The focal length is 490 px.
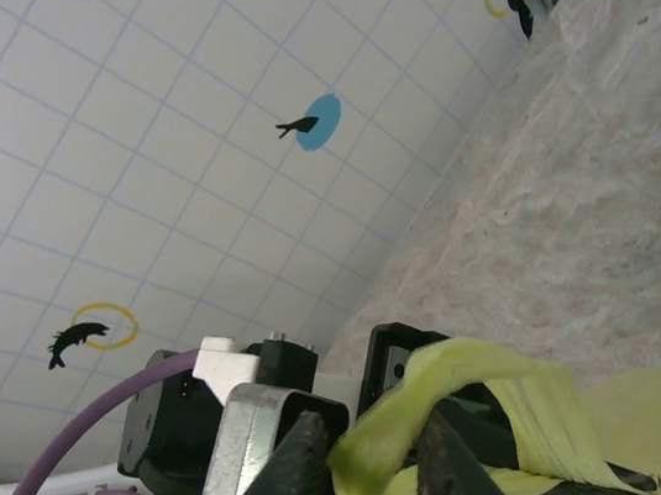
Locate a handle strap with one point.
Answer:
(392, 438)

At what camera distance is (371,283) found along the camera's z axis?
2.445 ft

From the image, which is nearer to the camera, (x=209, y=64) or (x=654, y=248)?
(x=654, y=248)

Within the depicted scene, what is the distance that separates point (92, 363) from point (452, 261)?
0.501 metres

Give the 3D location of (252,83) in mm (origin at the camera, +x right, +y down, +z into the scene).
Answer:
(-97, -207, 620)

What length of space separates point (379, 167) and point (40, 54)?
443 millimetres

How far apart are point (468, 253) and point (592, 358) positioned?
0.214 m

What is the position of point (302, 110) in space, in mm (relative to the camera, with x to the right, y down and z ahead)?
(-37, -184, 659)

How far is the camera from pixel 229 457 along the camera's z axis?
0.446 feet

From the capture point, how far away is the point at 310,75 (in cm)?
64.8

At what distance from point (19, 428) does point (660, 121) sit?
2.834ft

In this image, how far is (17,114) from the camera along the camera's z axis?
1.744 ft

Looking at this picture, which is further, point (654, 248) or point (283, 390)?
point (654, 248)

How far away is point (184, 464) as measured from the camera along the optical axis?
0.695 ft

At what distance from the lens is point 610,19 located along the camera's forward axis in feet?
1.998

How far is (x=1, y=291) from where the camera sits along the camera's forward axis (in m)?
0.585

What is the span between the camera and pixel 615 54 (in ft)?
1.899

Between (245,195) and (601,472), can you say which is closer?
(601,472)
